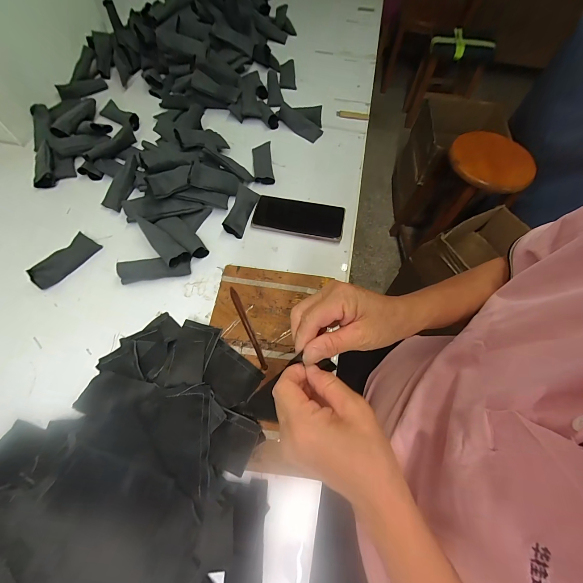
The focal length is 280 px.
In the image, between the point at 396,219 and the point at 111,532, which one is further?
the point at 396,219

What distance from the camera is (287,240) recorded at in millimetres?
488

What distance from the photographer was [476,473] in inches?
7.89

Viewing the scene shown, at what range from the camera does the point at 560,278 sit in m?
0.222

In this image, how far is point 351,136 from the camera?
0.633m

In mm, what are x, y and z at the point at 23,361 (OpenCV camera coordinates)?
(-366, 96, 380)

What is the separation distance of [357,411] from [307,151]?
1.922ft

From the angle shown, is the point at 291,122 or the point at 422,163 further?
the point at 422,163

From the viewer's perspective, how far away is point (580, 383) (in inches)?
6.75

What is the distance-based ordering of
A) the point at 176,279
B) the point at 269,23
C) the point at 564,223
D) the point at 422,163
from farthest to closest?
the point at 422,163 → the point at 269,23 → the point at 176,279 → the point at 564,223

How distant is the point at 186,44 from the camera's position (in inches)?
23.83

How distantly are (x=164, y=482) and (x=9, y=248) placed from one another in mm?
486

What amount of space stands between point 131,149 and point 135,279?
12.26 inches

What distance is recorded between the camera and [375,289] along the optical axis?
52.07 inches

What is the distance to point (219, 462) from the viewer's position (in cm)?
30.7

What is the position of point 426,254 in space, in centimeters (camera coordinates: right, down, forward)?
(44.2, -12.0, 90.8)

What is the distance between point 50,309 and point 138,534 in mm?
332

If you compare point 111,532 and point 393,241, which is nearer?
point 111,532

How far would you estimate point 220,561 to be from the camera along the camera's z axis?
0.288m

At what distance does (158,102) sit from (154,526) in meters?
0.807

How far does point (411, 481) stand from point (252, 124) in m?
0.699

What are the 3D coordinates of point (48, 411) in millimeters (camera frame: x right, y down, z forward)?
(-308, 153, 353)

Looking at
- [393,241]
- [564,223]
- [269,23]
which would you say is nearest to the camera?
[564,223]
